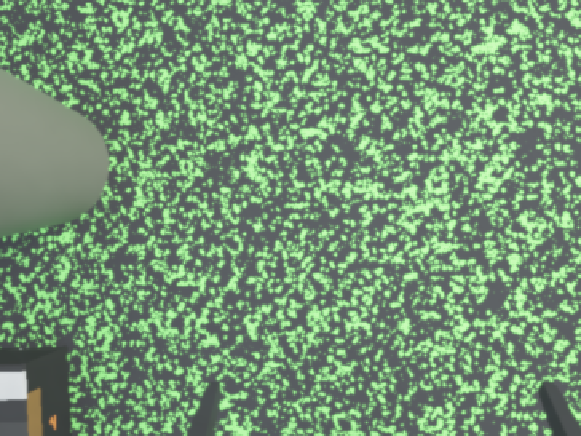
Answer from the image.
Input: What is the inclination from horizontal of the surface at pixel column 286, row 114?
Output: ~0°
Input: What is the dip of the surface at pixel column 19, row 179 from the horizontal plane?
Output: ~84°
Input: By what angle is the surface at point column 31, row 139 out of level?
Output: ~84°
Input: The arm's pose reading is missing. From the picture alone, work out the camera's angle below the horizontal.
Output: ~80°
